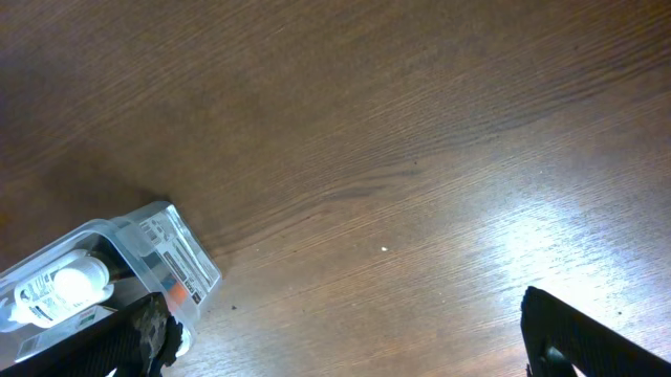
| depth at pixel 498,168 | 31 centimetres |
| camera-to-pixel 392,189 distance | 33 centimetres |
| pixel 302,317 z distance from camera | 38 centimetres |
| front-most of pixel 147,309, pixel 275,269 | Pixel 147,309 |
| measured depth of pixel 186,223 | 36 centimetres |
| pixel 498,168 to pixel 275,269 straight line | 24 centimetres |
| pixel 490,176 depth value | 32 centimetres |
